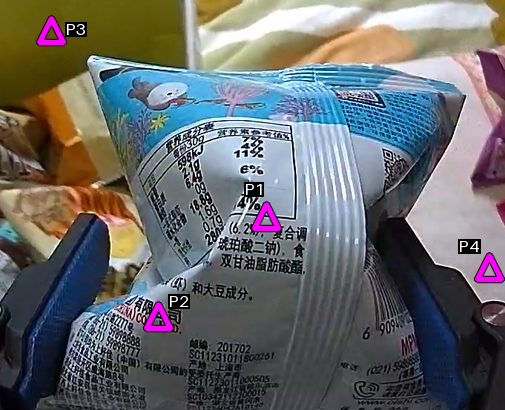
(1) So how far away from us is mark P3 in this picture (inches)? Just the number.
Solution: 14.5
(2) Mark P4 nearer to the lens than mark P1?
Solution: no
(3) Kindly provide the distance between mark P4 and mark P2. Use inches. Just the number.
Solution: 12.5
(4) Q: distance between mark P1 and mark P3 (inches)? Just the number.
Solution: 15.0
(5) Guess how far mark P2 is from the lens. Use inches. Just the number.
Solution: 3.1
